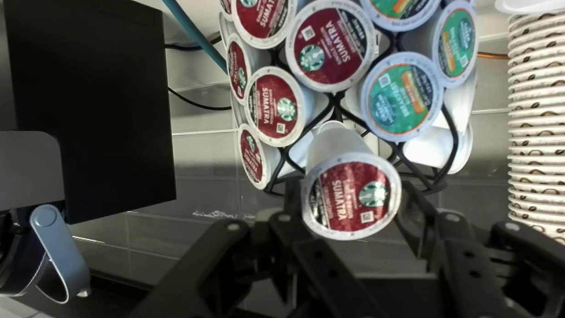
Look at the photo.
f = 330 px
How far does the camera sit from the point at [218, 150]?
74.4 centimeters
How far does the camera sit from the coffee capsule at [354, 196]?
15.9 centimeters
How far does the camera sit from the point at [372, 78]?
18.5 centimeters
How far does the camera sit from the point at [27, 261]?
41.6 centimeters
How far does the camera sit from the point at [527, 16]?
33.2 centimeters
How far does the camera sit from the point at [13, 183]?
38.8 centimeters
